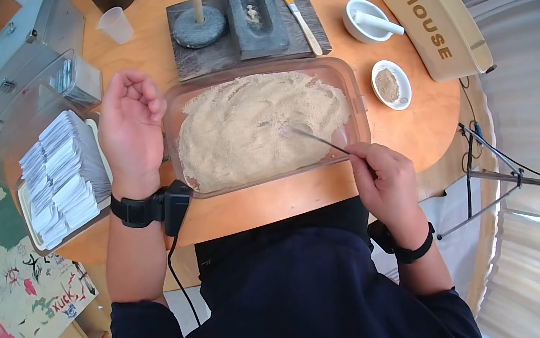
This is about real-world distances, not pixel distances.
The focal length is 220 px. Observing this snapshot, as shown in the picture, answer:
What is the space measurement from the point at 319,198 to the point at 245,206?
0.386 ft

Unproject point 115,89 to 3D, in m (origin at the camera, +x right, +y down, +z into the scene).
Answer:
(-0.146, -0.079, 0.163)

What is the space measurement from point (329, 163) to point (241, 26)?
9.30 inches

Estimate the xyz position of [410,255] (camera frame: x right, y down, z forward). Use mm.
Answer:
(201, 118, 252)

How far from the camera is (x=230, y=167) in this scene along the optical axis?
302 mm

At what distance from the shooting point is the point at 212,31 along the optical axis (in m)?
0.243

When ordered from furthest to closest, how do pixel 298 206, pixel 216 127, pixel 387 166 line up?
pixel 298 206 > pixel 216 127 > pixel 387 166

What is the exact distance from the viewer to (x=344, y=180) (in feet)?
1.161

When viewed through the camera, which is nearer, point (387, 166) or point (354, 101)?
point (387, 166)

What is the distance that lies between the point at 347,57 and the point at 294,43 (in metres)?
0.121

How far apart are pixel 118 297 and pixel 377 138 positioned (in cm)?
49.1

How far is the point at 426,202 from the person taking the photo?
1.183 meters

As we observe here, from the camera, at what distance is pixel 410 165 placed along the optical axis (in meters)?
0.231

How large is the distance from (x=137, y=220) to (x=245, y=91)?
0.744 feet

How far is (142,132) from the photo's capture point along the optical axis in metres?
0.210

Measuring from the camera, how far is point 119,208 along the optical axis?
0.207m

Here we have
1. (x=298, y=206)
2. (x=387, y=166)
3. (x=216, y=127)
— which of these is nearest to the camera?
(x=387, y=166)

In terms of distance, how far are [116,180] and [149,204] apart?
50 mm

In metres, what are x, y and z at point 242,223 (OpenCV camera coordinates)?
(-0.040, 0.081, 0.321)

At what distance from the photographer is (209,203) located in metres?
0.305

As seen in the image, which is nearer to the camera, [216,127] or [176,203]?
[176,203]

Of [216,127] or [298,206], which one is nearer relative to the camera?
[216,127]

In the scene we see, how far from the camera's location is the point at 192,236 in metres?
0.304
